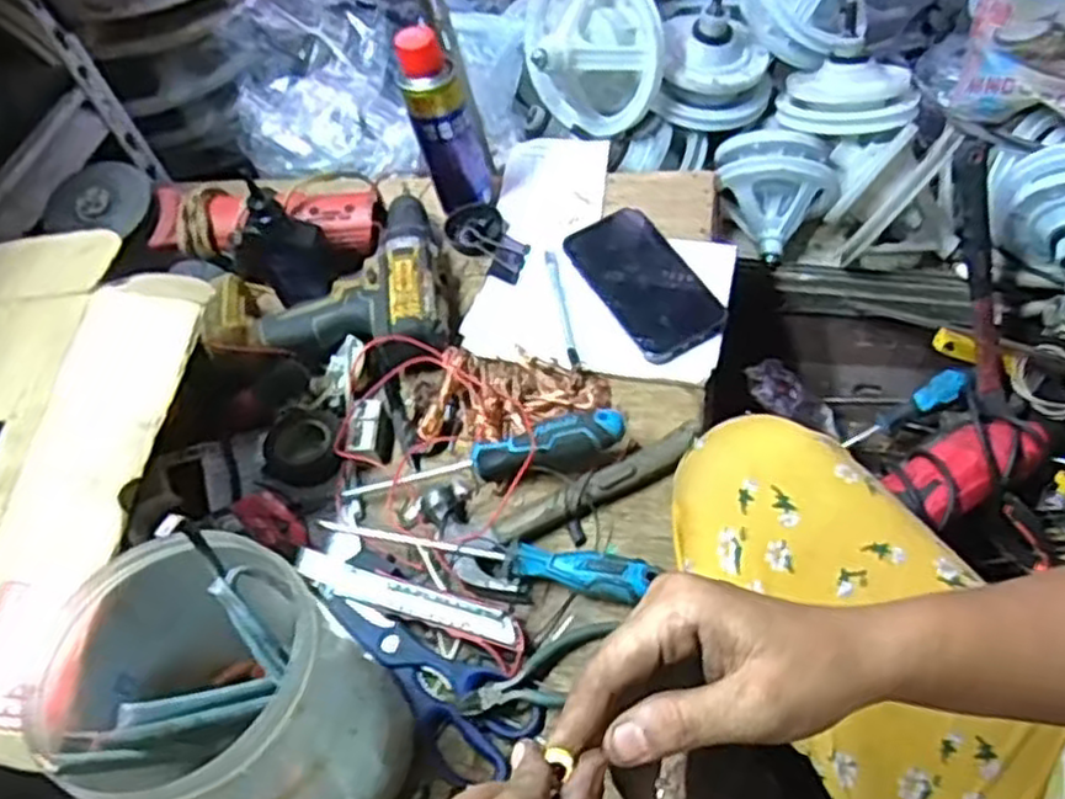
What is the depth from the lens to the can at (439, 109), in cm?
77.8
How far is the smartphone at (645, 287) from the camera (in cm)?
75.0
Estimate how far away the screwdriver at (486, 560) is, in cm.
61.2
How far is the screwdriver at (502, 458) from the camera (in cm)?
65.0
